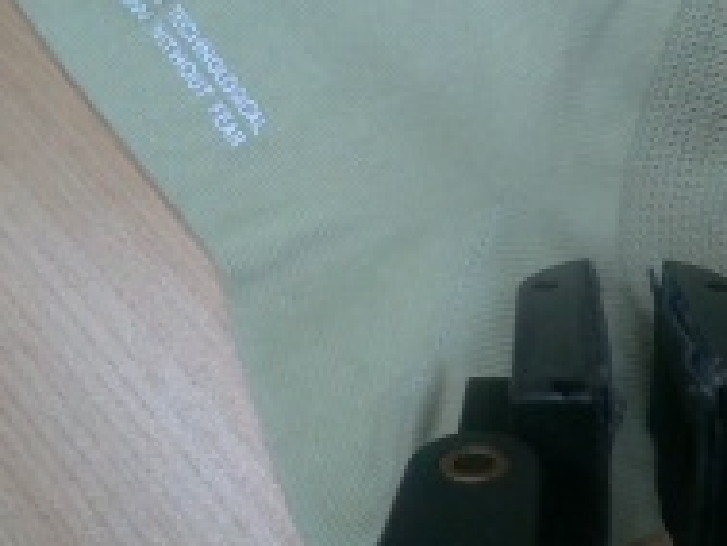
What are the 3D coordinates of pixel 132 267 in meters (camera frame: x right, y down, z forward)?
(-0.034, -0.001, 0.139)

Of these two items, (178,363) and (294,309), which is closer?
(294,309)

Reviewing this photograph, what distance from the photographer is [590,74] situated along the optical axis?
0.334 feet

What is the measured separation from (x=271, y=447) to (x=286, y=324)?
0.062ft

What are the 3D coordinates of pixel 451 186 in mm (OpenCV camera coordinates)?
(12, -11, 106)

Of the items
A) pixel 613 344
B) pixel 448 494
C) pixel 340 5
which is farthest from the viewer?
pixel 340 5

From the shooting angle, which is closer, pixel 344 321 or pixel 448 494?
pixel 448 494

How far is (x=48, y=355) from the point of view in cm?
13.8

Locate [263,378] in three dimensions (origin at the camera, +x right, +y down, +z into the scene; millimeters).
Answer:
(-12, 14, 113)

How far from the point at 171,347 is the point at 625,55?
0.078m

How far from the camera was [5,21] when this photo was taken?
0.165 m

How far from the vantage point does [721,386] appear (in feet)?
0.219

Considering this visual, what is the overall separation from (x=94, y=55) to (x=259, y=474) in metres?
0.078

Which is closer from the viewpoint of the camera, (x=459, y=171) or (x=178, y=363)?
(x=459, y=171)

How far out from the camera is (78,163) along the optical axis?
14.9 centimetres

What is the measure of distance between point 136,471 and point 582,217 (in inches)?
2.89

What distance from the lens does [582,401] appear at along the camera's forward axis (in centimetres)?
6.9

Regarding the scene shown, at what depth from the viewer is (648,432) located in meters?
0.088

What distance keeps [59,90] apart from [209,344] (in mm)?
56

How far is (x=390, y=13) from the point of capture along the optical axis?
12.7 cm

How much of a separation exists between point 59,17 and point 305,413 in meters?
0.091

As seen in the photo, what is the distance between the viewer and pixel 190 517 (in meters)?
0.122

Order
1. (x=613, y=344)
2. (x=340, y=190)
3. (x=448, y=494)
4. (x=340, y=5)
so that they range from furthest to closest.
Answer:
(x=340, y=5) → (x=340, y=190) → (x=613, y=344) → (x=448, y=494)
